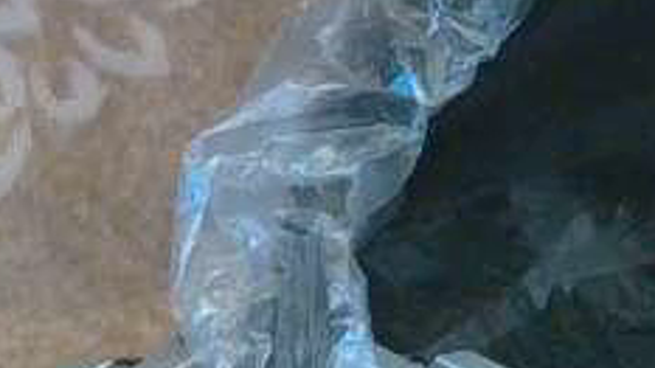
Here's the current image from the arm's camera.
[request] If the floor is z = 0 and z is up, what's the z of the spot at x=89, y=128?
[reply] Its height is 0.0 inches.
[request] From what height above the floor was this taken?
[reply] The camera is at 19.2 inches.
